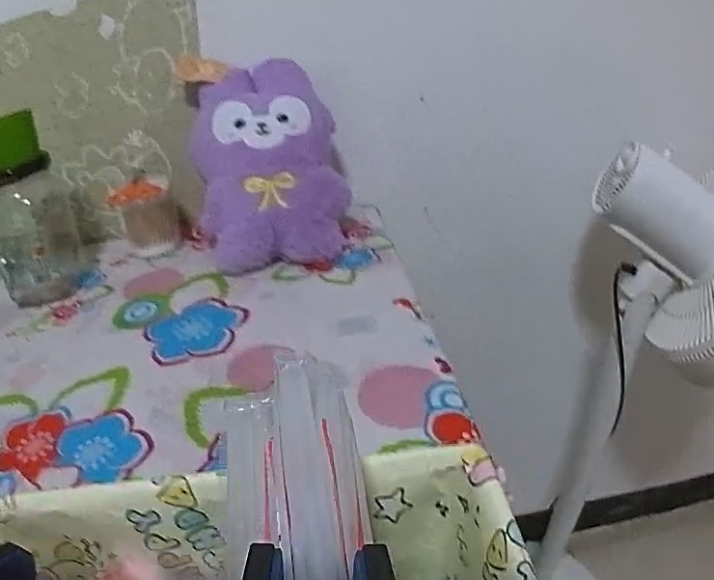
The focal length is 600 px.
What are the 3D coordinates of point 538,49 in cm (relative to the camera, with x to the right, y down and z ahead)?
(20.8, -28.4, 62.6)

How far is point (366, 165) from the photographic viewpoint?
66.6 cm

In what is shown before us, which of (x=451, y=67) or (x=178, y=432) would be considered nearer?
(x=178, y=432)

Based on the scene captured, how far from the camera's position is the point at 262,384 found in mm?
387

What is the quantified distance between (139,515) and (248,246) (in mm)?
362

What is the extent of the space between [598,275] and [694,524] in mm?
724

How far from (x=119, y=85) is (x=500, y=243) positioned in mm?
483

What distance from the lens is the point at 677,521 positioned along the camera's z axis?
1096 millimetres

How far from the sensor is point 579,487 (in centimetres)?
79.7

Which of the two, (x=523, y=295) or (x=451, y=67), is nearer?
(x=451, y=67)

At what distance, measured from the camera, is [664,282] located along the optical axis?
1.963 feet

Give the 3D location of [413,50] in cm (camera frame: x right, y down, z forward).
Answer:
(6.3, -26.3, 61.2)

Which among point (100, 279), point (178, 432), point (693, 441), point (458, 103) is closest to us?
point (178, 432)

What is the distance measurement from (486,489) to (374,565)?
0.276 ft

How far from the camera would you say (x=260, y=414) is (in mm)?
163

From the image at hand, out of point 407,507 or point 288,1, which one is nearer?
point 407,507

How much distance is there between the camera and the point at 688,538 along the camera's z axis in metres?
1.053

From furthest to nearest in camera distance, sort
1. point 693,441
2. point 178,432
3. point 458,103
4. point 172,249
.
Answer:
point 693,441 > point 458,103 > point 172,249 > point 178,432

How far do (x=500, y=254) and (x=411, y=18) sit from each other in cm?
31.2

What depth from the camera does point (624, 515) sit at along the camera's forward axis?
1091 mm

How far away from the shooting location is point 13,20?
51.6 centimetres

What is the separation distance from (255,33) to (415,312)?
346 mm

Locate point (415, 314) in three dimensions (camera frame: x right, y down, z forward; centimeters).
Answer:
(4.5, 1.8, 45.9)
